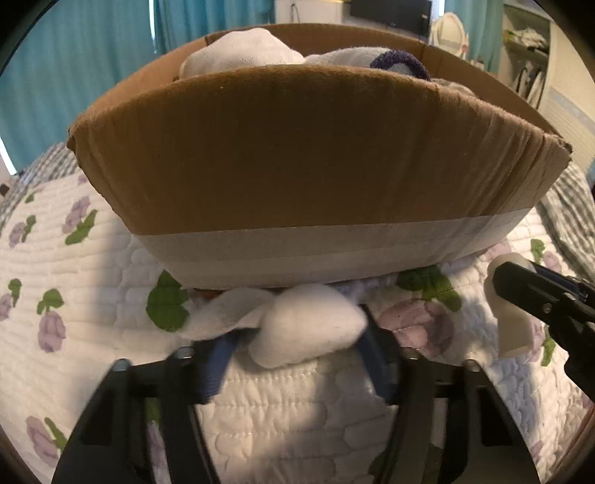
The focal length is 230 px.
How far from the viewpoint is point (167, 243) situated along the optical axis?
0.216 ft

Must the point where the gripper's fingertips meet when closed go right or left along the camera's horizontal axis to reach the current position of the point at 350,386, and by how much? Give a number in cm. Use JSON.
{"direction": "right", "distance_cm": 2.7}

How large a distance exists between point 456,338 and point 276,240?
4.72 inches

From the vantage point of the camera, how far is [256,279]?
0.091 meters

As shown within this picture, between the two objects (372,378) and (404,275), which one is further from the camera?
(404,275)

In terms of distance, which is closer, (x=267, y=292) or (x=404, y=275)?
(x=267, y=292)

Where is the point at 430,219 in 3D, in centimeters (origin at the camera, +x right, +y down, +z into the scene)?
(4.5, -1.0, 6.6)

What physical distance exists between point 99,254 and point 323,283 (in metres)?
0.171

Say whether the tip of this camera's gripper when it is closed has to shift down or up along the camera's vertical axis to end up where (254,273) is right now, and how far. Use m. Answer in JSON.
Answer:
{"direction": "up", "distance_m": 0.026}

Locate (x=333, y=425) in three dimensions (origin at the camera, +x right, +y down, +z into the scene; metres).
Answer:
(0.018, 0.082, 0.084)

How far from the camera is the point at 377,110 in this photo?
3.5 cm

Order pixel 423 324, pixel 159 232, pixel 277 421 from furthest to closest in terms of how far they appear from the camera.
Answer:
pixel 423 324, pixel 277 421, pixel 159 232

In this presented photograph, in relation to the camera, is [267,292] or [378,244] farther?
[267,292]

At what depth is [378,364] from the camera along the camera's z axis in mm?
75

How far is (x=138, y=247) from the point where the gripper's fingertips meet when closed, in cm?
11.9

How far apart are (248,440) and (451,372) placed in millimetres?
94

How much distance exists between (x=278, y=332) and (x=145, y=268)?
107mm

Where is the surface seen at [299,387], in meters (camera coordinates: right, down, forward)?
(0.002, 0.065, 0.095)

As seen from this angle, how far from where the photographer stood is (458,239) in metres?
0.082

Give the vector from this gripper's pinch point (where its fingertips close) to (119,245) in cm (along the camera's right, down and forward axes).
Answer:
(-13.3, -3.9, 0.7)

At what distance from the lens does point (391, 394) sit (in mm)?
64

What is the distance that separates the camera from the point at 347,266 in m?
0.090

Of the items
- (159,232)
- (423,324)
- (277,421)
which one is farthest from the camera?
(423,324)

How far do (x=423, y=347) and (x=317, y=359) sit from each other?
0.059 metres

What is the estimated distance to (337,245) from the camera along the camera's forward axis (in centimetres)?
7.4

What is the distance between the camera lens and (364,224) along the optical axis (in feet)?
0.214

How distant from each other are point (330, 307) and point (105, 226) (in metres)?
0.190
